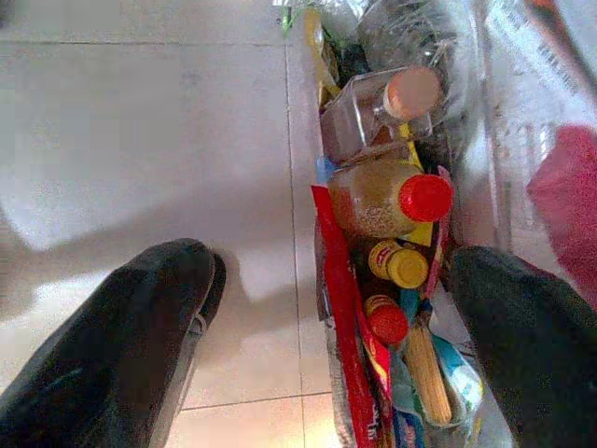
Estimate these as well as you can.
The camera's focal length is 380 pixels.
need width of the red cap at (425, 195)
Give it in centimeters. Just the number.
4.1
